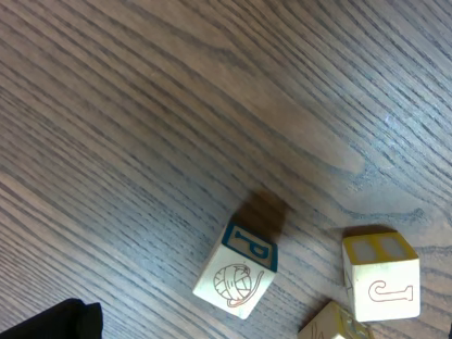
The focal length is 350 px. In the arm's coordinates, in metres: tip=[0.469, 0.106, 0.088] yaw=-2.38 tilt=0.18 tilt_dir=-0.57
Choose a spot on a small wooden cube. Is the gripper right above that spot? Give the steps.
Small wooden cube: at (380, 256)
Spot straight below the gripper: (267, 211)
Offset right in the image ≈ 0.053 m
Offset up in the image ≈ -0.011 m
Image right, in the arm's axes = (cos(yaw), sin(yaw)) = (cos(-2.38), sin(-2.38)) = (-0.724, -0.690)
Image up, in the arm's axes = (-sin(yaw), cos(yaw)) = (0.690, -0.724)
Move = offset right * image right + offset up * image up = 0.053 * (-0.724, -0.690) + (-0.011) * (0.690, -0.724) = (-0.046, -0.029) m
New position = tip + move = (0.469, 0.106) + (-0.046, -0.029) = (0.423, 0.077) m
Distance to move = sqrt((-0.046)^2 + (-0.029)^2) = 0.054 m
Lined up (within 0.02 m)? 0.054 >= 0.02, so no
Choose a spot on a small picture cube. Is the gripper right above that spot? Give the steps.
Small picture cube: at (240, 270)
Spot straight below the gripper: (267, 211)
Offset right in the image ≈ -0.012 m
Offset up in the image ≈ -0.018 m
Image right, in the arm's axes = (cos(yaw), sin(yaw)) = (cos(-2.38), sin(-2.38)) = (-0.724, -0.690)
Image up, in the arm's axes = (-sin(yaw), cos(yaw)) = (0.690, -0.724)
Move = offset right * image right + offset up * image up = -0.012 * (-0.724, -0.690) + (-0.018) * (0.690, -0.724) = (-0.004, 0.021) m
New position = tip + move = (0.469, 0.106) + (-0.004, 0.021) = (0.465, 0.127) m
Distance to move = sqrt((-0.004)^2 + 0.021^2) = 0.021 m
Lined up (within 0.02 m)? 0.021 >= 0.02, so no
